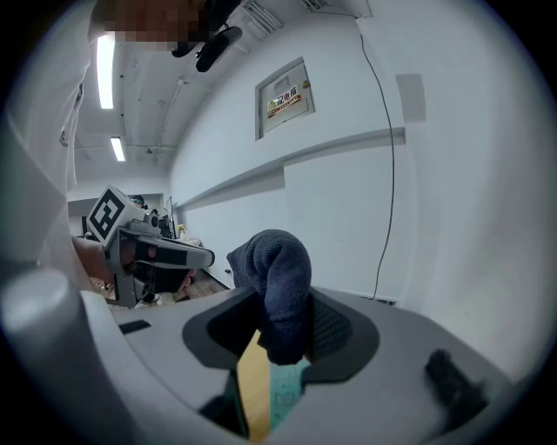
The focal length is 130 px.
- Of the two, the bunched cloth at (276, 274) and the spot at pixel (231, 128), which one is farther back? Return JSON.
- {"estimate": "spot at pixel (231, 128)"}
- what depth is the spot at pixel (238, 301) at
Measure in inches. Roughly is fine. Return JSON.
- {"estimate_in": 3}
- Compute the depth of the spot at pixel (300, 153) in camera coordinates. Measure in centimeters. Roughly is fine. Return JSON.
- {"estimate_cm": 68}
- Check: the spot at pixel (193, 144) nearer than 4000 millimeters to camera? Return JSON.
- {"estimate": true}
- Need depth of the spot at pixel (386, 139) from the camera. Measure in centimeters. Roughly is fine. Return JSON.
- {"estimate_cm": 42}
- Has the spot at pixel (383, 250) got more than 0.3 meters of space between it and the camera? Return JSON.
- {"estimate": true}
